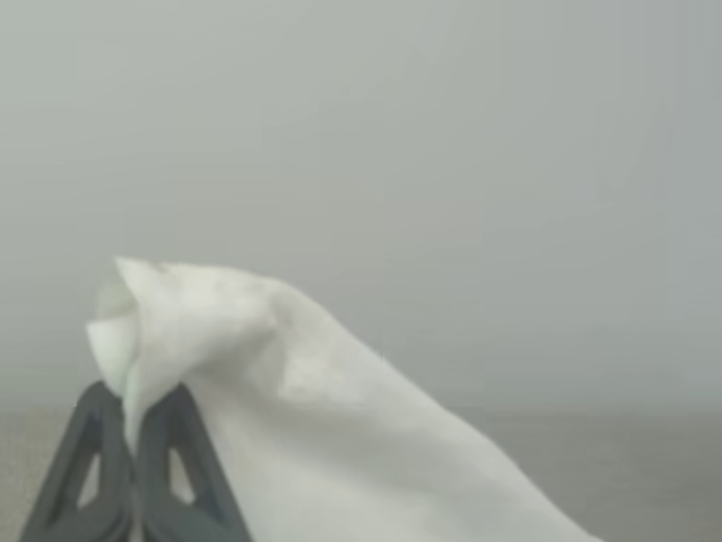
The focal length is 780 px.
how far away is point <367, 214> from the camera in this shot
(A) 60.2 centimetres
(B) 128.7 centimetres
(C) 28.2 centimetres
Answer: A
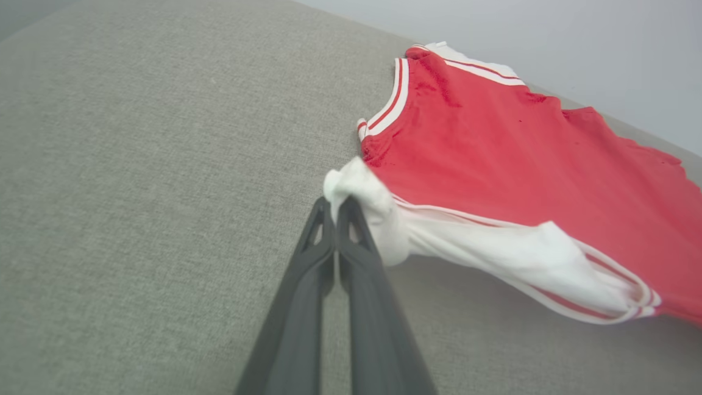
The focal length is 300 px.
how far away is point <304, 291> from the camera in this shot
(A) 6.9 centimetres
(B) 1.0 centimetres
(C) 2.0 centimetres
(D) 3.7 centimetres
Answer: A
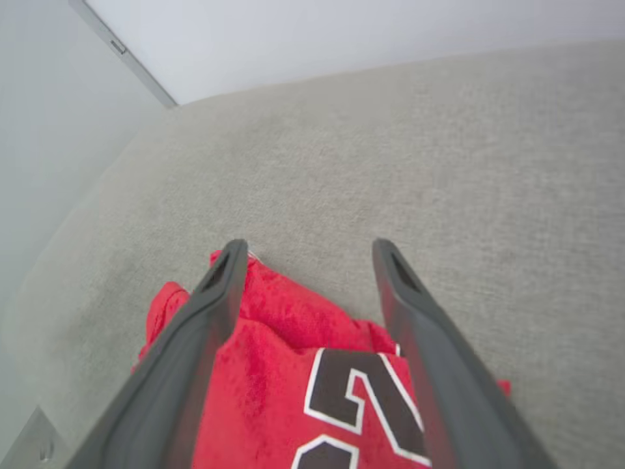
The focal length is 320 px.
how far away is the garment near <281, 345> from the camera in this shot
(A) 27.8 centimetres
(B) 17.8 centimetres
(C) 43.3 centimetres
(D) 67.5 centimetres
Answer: B
